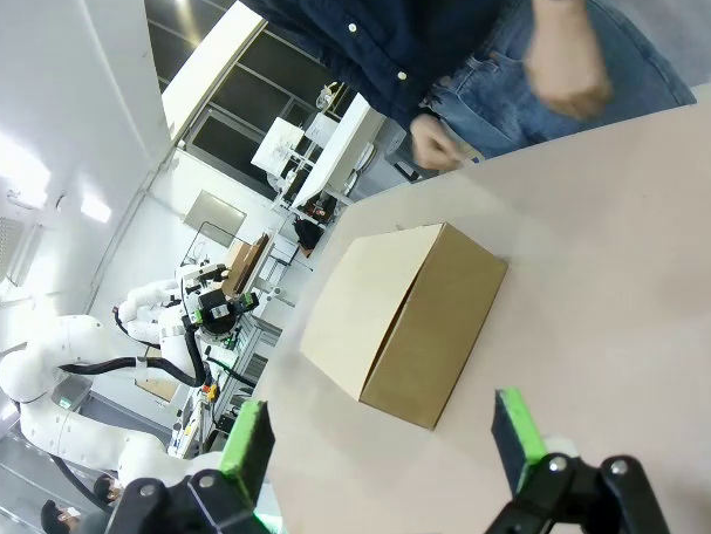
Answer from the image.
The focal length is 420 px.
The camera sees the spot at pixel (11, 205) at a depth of 2.11 meters.
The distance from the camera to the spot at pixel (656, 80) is 0.41 meters.
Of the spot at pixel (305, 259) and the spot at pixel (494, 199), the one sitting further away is the spot at pixel (305, 259).
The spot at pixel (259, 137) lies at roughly 5.87 meters from the camera.
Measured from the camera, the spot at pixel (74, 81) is 2.21 meters away.
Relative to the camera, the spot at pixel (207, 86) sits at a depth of 5.22 meters.
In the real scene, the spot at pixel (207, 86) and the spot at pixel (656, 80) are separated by 5.83 meters, point to point.
